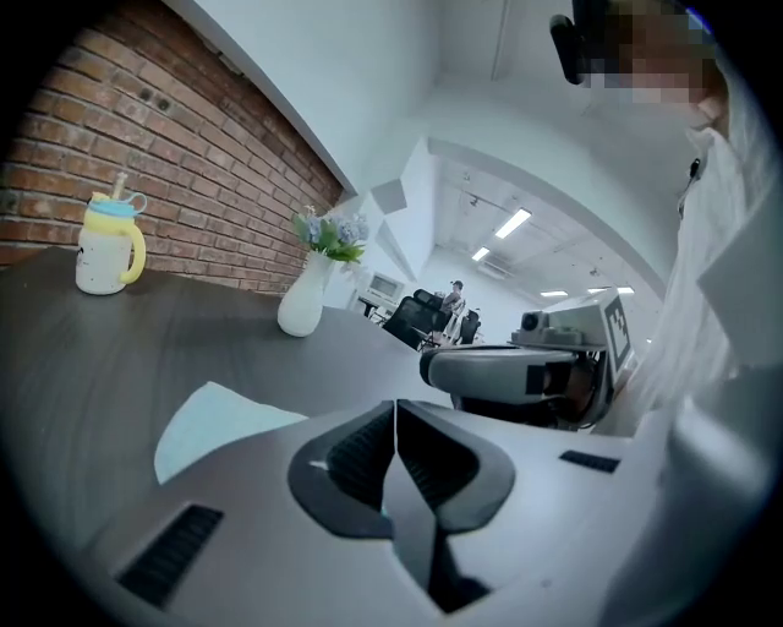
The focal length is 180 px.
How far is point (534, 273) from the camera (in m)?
4.523
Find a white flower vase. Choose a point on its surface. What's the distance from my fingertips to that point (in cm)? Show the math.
Where the fingertips would meet: pixel (405, 396), depth ≈ 11.0 cm
White flower vase: pixel (300, 310), depth ≈ 39.9 cm
Forward = object depth - fingertip depth = 39.9 - 11.0 = 28.9 cm
Right of the fingertips ≈ -22.0 cm
Down from the fingertips ≈ -5.7 cm
Total distance = sqrt(forward^2 + right^2 + down^2) = sqrt(28.9^2 + (-22.0)^2 + (-5.7)^2) = 36.8 cm
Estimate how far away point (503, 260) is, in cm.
477.1
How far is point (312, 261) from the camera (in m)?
0.395
